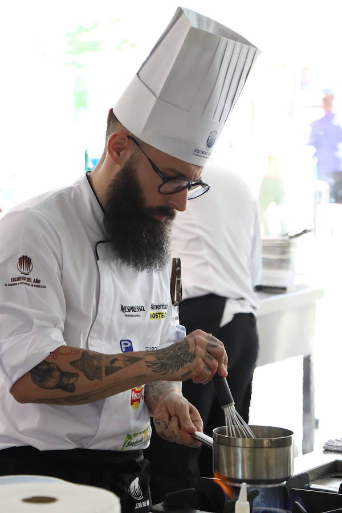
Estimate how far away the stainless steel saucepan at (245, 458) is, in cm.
244.5
